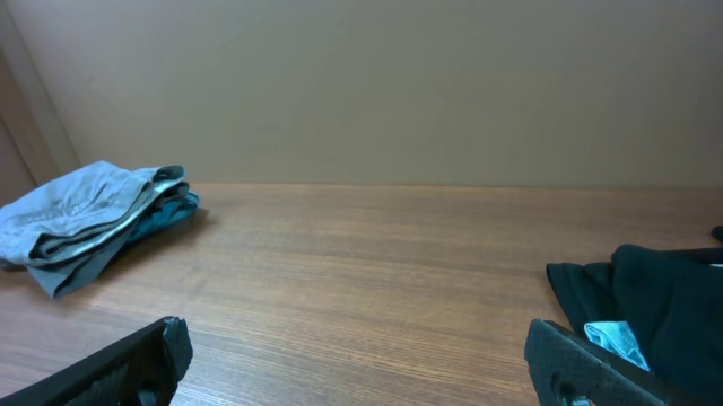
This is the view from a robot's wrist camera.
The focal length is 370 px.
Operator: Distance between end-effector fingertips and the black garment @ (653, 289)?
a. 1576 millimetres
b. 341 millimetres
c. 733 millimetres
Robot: b.
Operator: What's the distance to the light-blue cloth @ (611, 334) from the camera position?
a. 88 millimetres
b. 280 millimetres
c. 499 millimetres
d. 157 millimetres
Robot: b.
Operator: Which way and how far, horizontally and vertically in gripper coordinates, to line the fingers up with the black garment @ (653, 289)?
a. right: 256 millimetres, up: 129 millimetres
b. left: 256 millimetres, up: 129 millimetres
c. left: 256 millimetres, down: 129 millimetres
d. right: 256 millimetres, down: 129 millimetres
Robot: d.
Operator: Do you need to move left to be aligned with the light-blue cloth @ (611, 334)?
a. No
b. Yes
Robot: a.
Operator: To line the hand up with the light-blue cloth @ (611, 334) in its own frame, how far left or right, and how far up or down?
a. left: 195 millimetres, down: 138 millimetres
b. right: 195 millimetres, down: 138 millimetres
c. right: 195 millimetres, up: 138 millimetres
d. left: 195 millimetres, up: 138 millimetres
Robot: b.
